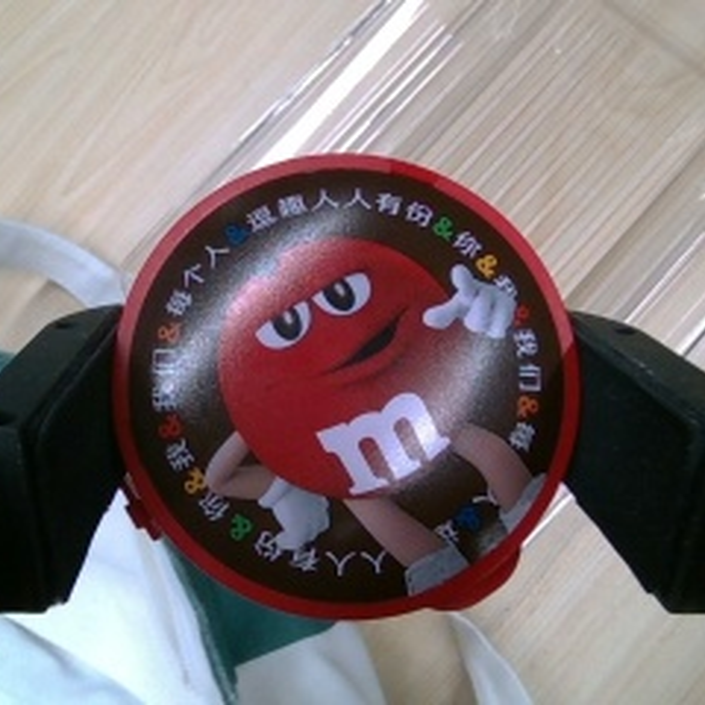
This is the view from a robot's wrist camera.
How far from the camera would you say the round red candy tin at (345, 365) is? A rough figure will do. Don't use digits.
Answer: three inches
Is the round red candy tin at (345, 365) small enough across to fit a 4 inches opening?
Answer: yes
